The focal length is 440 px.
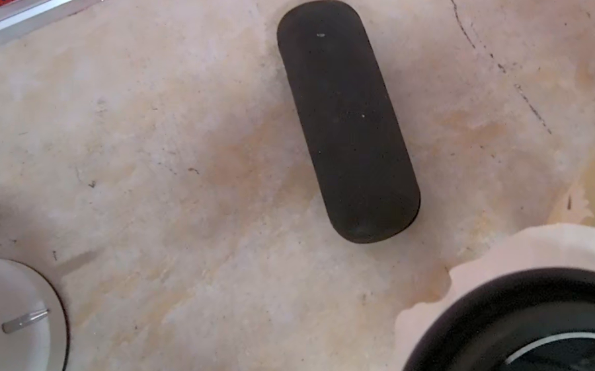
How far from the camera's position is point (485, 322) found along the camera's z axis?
95mm

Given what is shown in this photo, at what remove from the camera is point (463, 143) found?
291 millimetres

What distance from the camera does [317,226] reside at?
0.992 ft

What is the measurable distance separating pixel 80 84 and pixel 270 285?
20.1 cm

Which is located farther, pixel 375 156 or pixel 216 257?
pixel 216 257

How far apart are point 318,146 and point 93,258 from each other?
16.5 centimetres

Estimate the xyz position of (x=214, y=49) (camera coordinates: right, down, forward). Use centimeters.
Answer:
(-5.5, -9.3, 36.1)

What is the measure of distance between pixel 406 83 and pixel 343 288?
0.142m

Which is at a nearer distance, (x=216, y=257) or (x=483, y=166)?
(x=483, y=166)

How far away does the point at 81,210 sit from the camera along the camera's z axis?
0.348 meters

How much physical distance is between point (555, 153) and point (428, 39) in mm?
122

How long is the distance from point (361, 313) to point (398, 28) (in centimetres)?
19.5

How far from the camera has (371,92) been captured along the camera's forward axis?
0.933ft

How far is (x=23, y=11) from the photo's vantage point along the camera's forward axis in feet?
1.369

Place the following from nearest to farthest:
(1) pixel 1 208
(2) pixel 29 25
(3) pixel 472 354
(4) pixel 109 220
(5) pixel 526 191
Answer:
1. (3) pixel 472 354
2. (5) pixel 526 191
3. (4) pixel 109 220
4. (1) pixel 1 208
5. (2) pixel 29 25

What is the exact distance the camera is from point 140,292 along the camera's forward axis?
32.2 centimetres

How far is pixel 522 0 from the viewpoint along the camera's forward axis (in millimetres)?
309

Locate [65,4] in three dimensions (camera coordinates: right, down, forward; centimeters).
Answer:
(-16.7, -12.8, 40.4)

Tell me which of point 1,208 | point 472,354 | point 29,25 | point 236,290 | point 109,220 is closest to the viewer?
point 472,354

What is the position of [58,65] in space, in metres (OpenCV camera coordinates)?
(-0.165, -0.081, 0.388)

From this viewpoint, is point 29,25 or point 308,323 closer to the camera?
point 308,323

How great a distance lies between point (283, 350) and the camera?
0.287 meters

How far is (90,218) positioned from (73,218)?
0.43 inches
